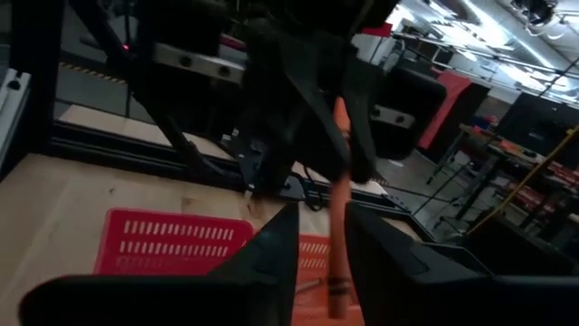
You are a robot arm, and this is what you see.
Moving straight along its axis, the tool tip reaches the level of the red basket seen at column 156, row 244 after 173 millimetres.
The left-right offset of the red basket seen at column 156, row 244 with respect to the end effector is 161 millimetres to the left.
